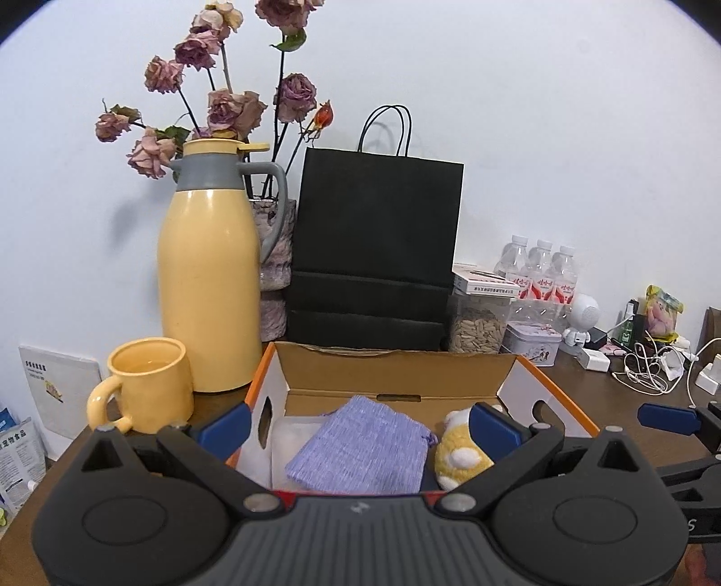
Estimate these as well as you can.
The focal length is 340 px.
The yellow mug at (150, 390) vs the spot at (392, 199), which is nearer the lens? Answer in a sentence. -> The nearer one is the yellow mug at (150, 390).
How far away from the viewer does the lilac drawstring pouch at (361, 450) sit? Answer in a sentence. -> The camera is 10.7in from the lilac drawstring pouch at (361, 450).
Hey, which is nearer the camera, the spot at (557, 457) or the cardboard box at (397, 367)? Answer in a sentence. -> That would be the spot at (557, 457).
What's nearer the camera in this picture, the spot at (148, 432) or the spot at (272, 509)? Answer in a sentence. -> It's the spot at (272, 509).
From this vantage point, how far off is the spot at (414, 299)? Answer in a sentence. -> It's 21.2in away.
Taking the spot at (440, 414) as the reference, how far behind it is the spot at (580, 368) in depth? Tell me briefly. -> by 6.6in
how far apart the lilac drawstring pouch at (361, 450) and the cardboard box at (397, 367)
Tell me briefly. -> Looks like 6.3in.
